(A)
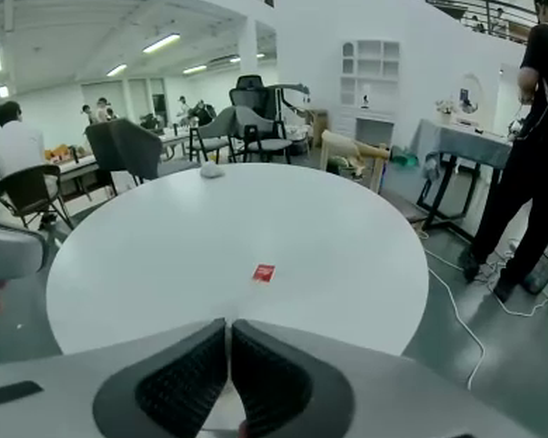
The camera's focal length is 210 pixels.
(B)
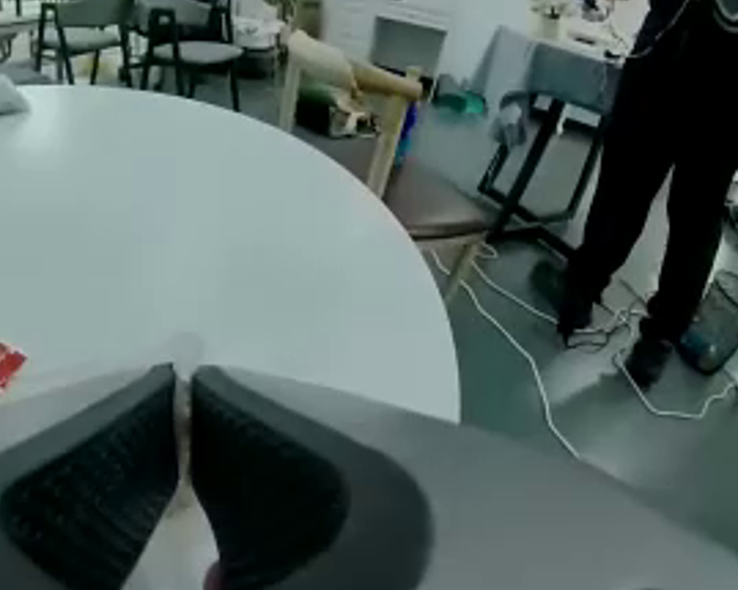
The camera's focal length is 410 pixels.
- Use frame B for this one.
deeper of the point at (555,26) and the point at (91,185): the point at (555,26)
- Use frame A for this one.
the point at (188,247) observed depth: 0.21 m
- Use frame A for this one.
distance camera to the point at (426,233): 1.53 m
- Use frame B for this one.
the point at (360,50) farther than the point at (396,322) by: 3.10 m
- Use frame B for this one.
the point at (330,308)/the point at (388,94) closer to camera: the point at (330,308)
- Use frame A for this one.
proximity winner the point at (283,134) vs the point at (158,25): the point at (283,134)
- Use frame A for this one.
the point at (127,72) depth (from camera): 3.94 m
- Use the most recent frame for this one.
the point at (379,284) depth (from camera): 0.24 m
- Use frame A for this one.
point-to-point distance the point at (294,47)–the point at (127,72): 4.21 m
